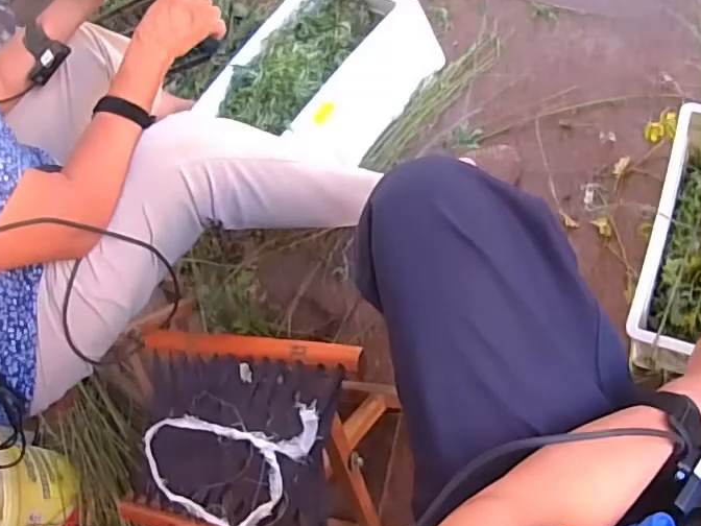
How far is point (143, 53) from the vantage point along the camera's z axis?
69.2cm

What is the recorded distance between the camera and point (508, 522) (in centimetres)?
33.8

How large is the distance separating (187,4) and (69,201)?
0.907 ft

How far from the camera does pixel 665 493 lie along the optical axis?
406 mm

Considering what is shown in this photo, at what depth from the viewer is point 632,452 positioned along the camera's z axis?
1.290ft

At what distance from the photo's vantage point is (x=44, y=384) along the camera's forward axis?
744 mm

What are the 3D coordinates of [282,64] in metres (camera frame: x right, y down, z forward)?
(-0.116, -0.331, 1.025)

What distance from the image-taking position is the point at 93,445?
1019 mm

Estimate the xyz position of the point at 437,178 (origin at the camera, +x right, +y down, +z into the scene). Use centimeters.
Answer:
(6.2, -6.1, 45.4)

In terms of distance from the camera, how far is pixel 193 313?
110.5 cm

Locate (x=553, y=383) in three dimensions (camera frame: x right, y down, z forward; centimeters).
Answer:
(14.5, 8.4, 43.4)

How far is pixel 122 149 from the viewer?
0.68m

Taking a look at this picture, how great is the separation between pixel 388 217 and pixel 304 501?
0.32 metres

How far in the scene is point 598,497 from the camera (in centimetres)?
37.0
